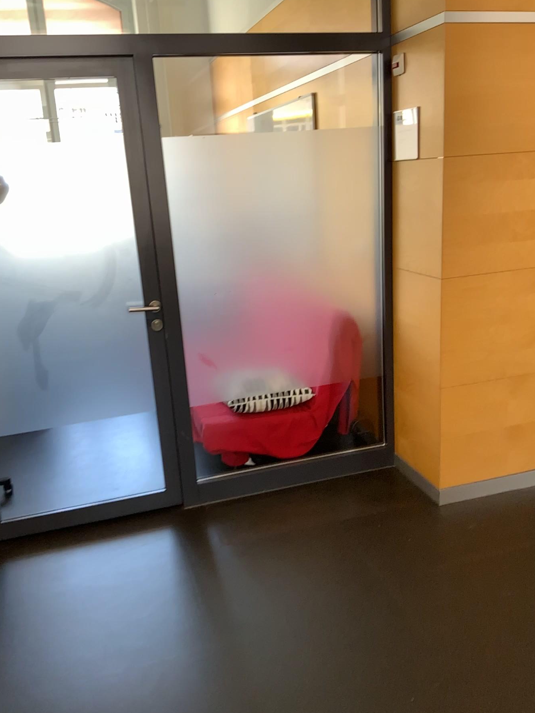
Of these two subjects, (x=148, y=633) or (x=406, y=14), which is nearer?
(x=148, y=633)

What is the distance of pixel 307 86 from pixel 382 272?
4.51ft

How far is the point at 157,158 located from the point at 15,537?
1804 mm

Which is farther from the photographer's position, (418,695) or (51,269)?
(51,269)

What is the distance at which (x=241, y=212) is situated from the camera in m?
2.90

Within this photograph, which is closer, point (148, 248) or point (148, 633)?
point (148, 633)

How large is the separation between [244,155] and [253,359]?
3.13 ft

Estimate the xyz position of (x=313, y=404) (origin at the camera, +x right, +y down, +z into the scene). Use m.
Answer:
(0.24, 0.25, 3.32)

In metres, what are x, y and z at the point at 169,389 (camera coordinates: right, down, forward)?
(-0.46, 0.16, 3.00)

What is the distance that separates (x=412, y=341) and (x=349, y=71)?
4.66ft

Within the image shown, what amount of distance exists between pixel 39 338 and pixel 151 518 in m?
0.99

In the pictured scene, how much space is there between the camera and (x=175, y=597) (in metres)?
2.49

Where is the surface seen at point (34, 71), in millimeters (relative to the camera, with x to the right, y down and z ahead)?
(-933, -1141, 2537)

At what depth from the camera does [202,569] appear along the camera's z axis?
2.65m

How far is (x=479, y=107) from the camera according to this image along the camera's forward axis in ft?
8.48

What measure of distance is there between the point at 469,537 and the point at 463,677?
0.82 metres

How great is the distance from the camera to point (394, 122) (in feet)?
9.32

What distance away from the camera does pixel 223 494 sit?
317cm

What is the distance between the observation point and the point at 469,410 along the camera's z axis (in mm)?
2960

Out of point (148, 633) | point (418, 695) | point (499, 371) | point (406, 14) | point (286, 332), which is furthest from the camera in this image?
point (286, 332)

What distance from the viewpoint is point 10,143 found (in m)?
2.58

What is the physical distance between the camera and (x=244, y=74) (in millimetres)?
4594

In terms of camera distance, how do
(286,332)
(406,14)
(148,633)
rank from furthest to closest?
(286,332) → (406,14) → (148,633)
